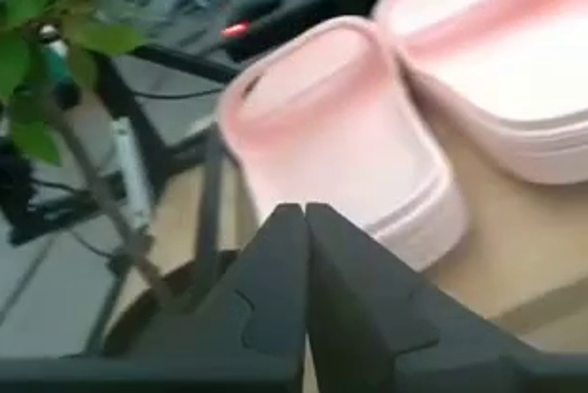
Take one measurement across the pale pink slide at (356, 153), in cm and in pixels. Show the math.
True span ≈ 7.8 cm
Edge pixels: (254, 206), (421, 121)
Span in pixels = √((421 - 254)² + (206 - 121)²) = 187 px
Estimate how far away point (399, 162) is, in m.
0.235
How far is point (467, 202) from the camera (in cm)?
23.9
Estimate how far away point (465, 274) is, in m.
0.210
